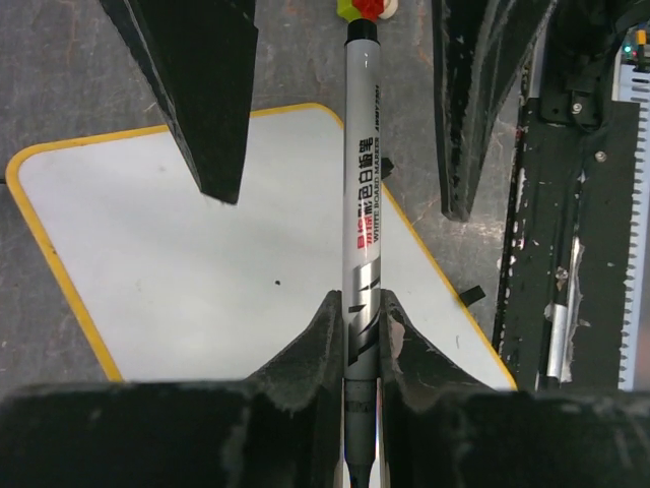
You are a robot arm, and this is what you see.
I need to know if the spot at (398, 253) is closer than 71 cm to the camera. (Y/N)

Y.

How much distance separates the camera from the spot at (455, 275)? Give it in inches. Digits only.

17.0

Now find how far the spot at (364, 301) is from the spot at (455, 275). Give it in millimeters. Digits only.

343

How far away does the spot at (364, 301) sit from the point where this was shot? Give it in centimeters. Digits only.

11.2

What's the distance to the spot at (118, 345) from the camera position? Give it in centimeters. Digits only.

26.4

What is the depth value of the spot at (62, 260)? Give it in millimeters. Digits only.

273

